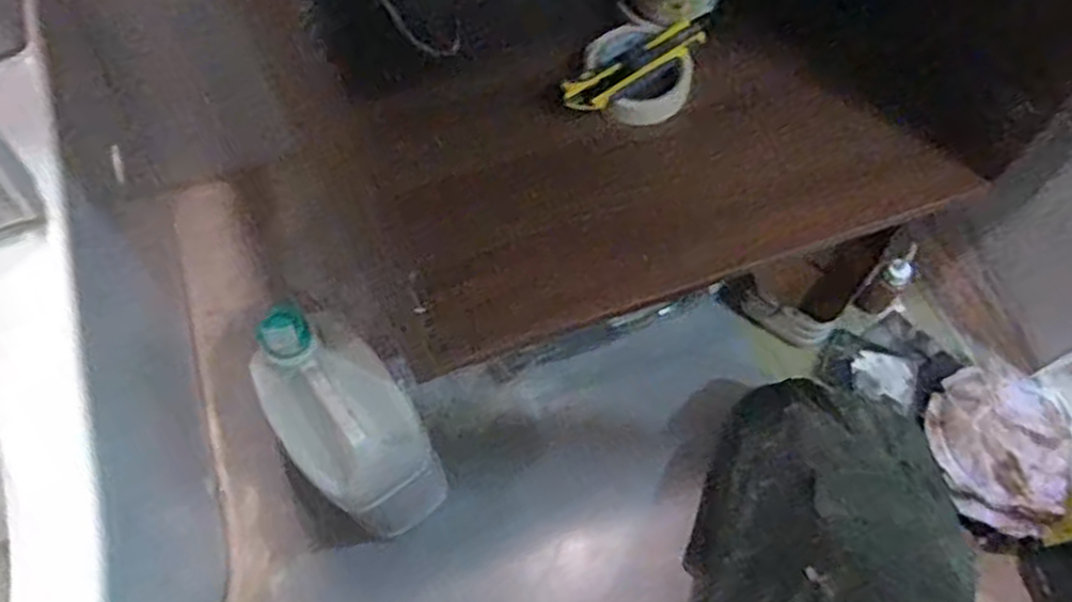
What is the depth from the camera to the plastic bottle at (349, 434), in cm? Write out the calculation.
Edge pixels: (268, 310), (424, 519)
Real span across the view ≈ 22.0 cm
Apparent span = √((424 − 268)² + (519 − 310)²) = 261 px
Focal length ≈ 810 px
Distance = focal length × real span / apparent span = 810 × 22.0 / 261 = 68.3 cm
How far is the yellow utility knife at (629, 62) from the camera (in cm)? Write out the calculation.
Edge pixels: (561, 99), (710, 20)
Real span across the view ≈ 15.3 cm
Apparent span = √((710 − 561)² + (99 − 20)²) = 169 px
Distance = focal length × real span / apparent span = 810 × 15.3 / 169 = 73.3 cm
